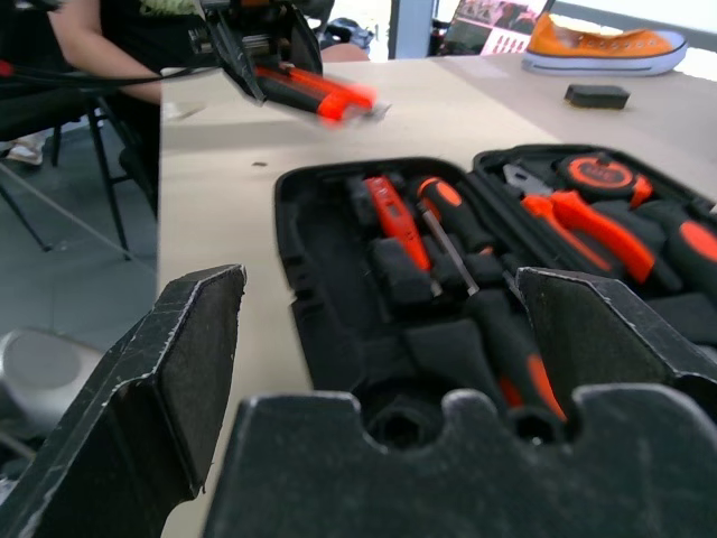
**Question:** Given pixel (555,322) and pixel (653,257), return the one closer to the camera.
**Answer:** pixel (555,322)

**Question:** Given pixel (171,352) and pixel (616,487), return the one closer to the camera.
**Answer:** pixel (616,487)

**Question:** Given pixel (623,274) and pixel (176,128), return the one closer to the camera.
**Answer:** pixel (623,274)

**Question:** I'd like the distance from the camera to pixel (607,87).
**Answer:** 54.1 cm

